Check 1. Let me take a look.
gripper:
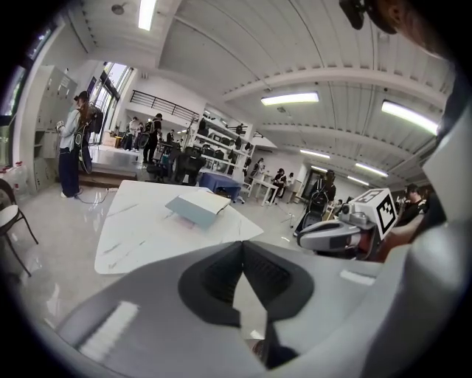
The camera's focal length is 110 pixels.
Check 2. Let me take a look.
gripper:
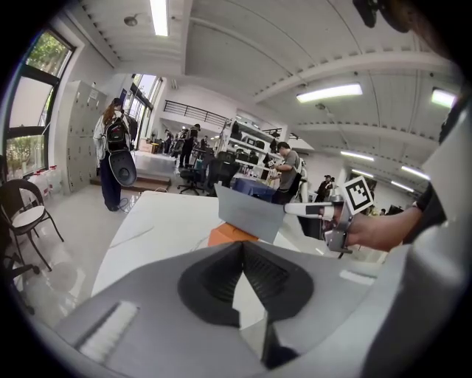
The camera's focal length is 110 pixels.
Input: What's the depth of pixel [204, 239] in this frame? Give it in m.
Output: 0.38 m.
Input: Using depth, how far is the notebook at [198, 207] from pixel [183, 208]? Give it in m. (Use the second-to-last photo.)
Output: 0.06 m.
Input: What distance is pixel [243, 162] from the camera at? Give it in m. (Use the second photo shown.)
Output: 2.62 m.
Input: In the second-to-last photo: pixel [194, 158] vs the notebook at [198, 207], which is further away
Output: Pixel [194, 158].
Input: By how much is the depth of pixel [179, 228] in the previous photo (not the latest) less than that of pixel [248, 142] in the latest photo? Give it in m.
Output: 2.21 m.
